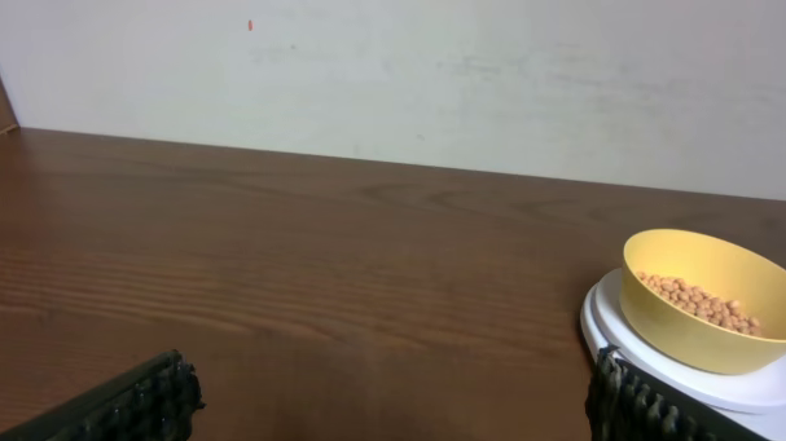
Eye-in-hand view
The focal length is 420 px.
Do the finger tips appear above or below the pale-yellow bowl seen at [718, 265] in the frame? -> below
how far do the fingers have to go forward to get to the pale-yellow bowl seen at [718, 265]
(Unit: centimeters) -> 21 cm
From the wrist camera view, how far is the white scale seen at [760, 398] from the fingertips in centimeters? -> 29 cm
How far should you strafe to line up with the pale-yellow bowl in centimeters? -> right 25 cm
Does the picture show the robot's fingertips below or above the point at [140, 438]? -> above
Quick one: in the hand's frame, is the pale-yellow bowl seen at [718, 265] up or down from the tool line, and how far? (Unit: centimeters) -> down 9 cm
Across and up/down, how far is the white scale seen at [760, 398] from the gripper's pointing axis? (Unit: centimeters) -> right 23 cm / down 14 cm
